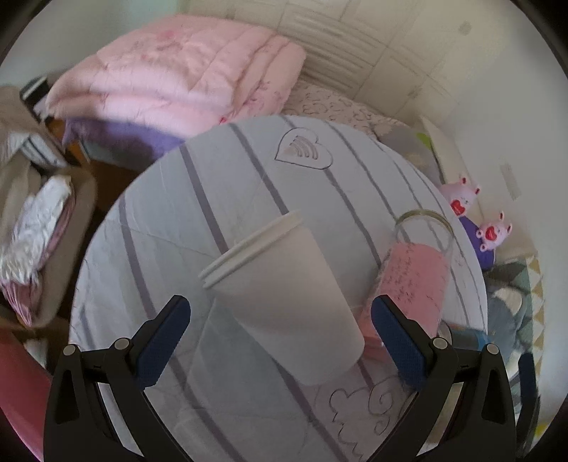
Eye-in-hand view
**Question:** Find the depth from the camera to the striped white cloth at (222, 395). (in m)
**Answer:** 0.115 m

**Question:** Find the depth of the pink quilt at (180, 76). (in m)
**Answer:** 0.465 m

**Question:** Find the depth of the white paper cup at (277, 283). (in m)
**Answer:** 0.099 m

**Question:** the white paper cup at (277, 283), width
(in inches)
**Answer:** 2.1 in

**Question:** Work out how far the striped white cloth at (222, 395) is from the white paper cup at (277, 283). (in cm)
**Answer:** 9.6 cm

